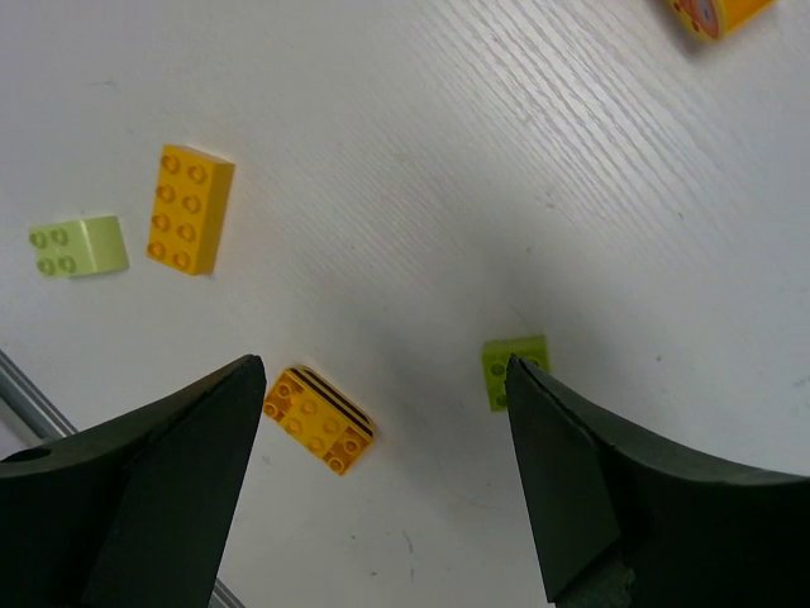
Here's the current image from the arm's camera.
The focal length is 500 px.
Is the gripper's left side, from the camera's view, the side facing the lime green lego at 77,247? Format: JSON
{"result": "yes"}
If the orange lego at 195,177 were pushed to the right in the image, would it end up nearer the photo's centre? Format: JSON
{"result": "yes"}
